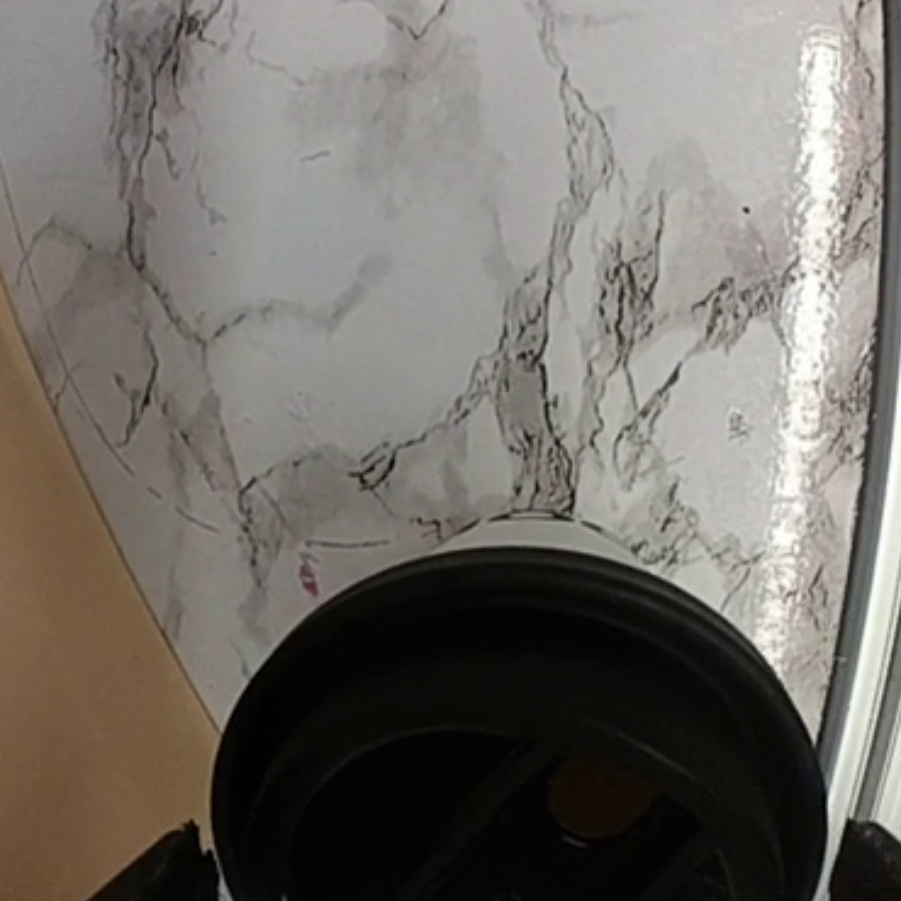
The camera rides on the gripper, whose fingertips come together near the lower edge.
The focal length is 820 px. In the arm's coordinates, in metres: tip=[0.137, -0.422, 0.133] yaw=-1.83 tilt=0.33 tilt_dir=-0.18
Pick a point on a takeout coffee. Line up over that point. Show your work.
Takeout coffee: at (524, 780)
Where the gripper would land: (522, 882)
Gap right in the image ≈ 0.001 m
Gap up in the image ≈ 0.016 m
Image right, in the arm's axes = (cos(yaw), sin(yaw)) = (cos(-1.83), sin(-1.83)) = (-0.256, -0.967)
Image up, in the arm's axes = (-sin(yaw), cos(yaw)) = (0.967, -0.256)
Move = gap right × image right + gap up × image up = 0.001 × (-0.256, -0.967) + 0.016 × (0.967, -0.256) = (0.015, -0.005) m
New position = tip + move = (0.137, -0.422) + (0.015, -0.005) = (0.152, -0.427) m
Distance to move = √(0.015² + (-0.005)²) = 0.016 m
Lined up before moving (within 0.02 m)? 0.016 < 0.02, so yes
